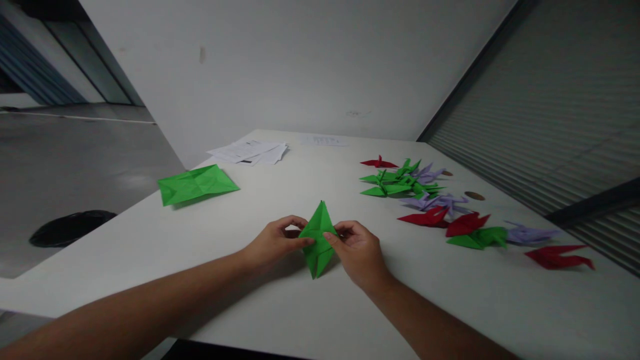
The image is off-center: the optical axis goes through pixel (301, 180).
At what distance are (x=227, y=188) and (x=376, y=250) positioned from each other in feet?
1.479

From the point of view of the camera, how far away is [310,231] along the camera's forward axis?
297 millimetres

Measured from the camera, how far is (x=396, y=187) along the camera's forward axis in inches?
20.38

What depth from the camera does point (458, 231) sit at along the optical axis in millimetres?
391

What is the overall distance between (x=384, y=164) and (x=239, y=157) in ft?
2.042

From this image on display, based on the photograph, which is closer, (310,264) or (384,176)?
(310,264)

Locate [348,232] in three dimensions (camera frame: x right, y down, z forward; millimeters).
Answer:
(94, 137, 315)

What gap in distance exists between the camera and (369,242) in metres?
0.257

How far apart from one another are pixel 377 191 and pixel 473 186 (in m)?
0.426

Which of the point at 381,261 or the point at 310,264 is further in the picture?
the point at 310,264

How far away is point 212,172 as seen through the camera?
56.8 centimetres

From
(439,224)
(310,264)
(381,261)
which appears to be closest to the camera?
(381,261)

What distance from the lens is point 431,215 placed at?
413mm

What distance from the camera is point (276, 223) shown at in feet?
0.955

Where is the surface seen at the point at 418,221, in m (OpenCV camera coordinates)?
(0.307, 0.144, 0.415)

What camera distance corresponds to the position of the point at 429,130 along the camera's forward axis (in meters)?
1.044

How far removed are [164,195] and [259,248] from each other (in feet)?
1.248

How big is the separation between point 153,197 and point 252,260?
15.42 inches

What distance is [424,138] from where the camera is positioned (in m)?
1.076

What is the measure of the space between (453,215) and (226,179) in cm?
70.5

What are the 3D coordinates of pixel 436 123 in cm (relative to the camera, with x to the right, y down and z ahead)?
(86.2, -48.1, 100.8)

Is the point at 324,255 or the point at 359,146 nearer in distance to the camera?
the point at 324,255

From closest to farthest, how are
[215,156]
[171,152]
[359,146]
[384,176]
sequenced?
[384,176], [215,156], [359,146], [171,152]
